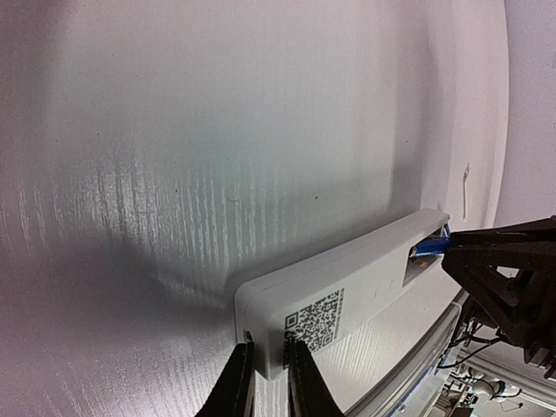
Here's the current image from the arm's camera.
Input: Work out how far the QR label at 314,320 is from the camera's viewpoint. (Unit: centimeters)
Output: Around 9.5 centimeters.
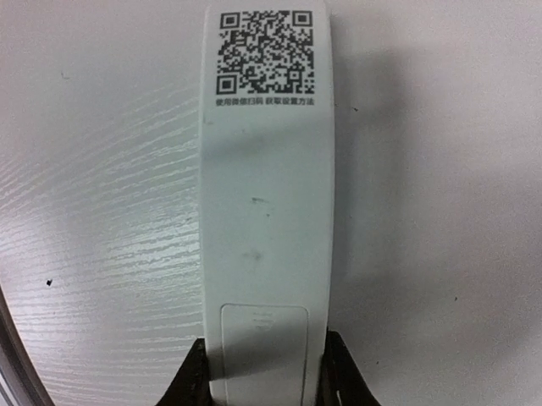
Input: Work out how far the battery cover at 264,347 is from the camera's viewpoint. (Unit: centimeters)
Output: Around 7.5 centimeters.
